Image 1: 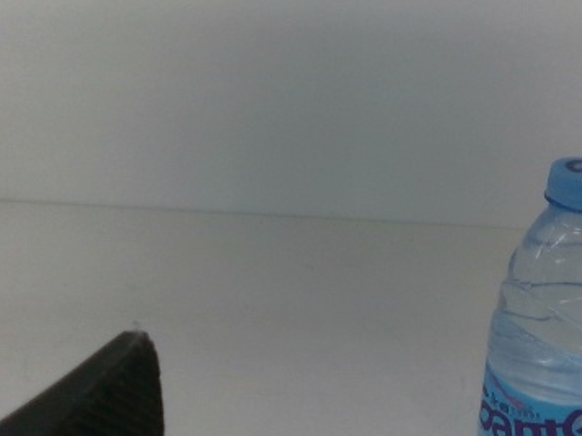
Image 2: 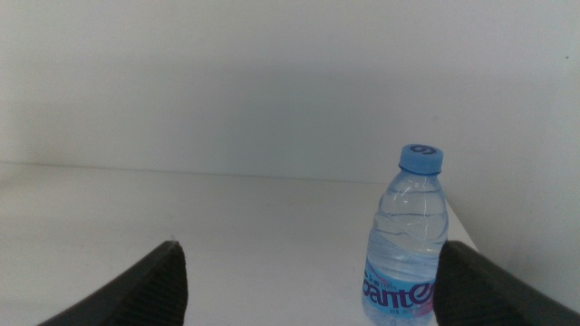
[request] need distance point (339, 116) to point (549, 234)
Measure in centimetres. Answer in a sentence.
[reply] A straight line from point (339, 116) to point (549, 234) would be 34.0 cm long.
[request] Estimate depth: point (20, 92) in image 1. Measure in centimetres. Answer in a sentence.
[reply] The range from the camera to point (20, 92) in image 1 is 64.3 cm.
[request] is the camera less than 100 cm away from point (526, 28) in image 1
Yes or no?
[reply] yes
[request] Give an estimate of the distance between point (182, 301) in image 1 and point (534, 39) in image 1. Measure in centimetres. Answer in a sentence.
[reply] A straight line from point (182, 301) in image 1 to point (534, 39) in image 1 would be 33.6 cm long.
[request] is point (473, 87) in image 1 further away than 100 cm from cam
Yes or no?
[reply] no
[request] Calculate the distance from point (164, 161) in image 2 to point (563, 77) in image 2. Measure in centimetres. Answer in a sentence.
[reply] From point (164, 161) in image 2 to point (563, 77) in image 2 it is 59.6 cm.
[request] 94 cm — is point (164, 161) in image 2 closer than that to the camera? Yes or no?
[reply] yes
